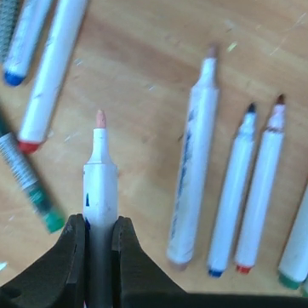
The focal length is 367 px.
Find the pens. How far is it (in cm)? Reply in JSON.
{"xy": [262, 189], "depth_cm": 17.3}
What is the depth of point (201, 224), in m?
0.190
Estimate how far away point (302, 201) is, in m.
0.176
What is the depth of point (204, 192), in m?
0.186
